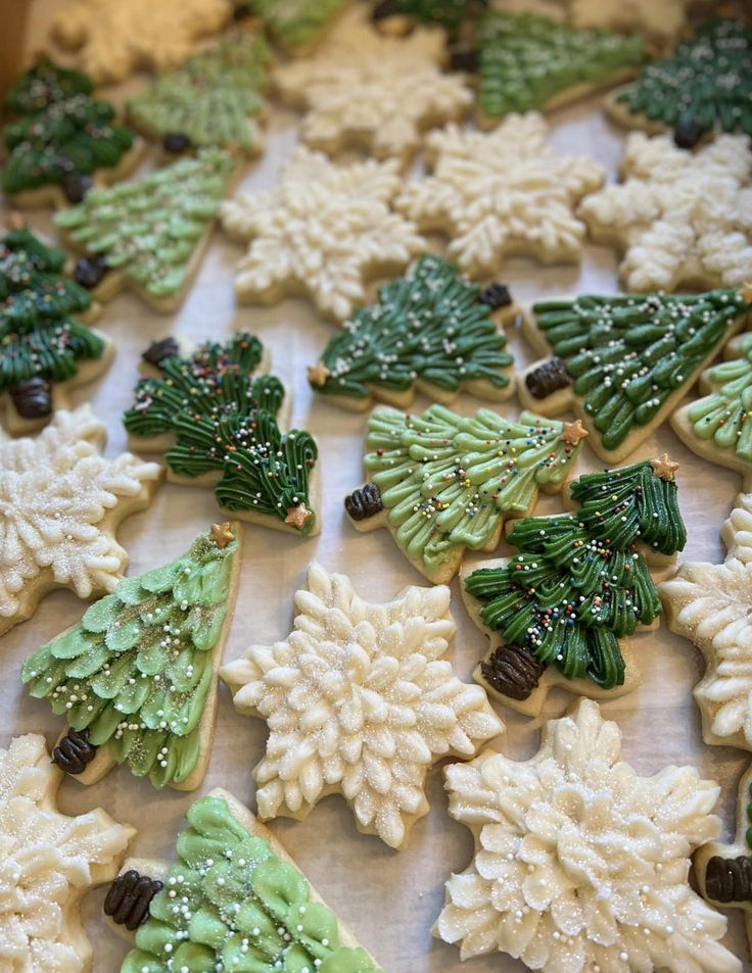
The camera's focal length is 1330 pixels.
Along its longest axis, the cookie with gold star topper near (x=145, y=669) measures 10cm.
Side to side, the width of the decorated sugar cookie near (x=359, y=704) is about 9cm.
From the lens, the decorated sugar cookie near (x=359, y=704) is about 41cm away.
